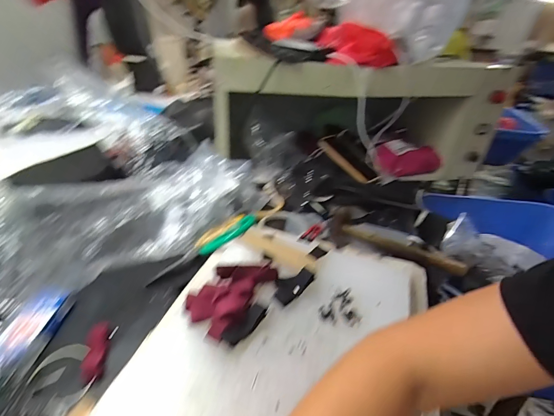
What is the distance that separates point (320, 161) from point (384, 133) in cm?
19.7

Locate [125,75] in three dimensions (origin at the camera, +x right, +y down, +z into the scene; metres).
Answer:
(-0.502, -0.440, 1.051)

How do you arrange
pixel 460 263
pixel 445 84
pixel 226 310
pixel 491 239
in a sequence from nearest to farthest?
1. pixel 226 310
2. pixel 460 263
3. pixel 445 84
4. pixel 491 239

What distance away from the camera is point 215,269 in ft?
1.360

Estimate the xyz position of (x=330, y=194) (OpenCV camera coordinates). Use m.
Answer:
(0.114, -0.028, 0.678)

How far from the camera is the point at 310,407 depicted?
0.708ft

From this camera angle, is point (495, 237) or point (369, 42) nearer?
point (369, 42)

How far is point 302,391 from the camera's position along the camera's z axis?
0.300 m

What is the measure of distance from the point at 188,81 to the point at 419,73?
919 millimetres

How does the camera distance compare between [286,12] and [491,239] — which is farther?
[286,12]

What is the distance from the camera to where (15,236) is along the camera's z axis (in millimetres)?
409

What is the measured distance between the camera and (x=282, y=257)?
45.0 centimetres

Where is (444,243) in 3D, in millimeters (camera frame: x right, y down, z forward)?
(325, 68, 611)

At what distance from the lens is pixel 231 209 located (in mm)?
592

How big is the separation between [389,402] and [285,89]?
1.809 feet

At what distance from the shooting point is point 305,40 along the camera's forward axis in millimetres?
721

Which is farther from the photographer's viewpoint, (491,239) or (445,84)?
(491,239)

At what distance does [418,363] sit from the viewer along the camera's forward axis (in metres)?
0.220

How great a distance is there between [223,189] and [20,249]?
308 mm

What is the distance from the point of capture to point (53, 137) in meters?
0.731

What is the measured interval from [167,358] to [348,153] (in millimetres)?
656

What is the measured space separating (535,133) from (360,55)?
1.077 metres

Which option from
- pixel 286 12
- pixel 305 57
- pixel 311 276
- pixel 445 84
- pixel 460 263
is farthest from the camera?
pixel 286 12
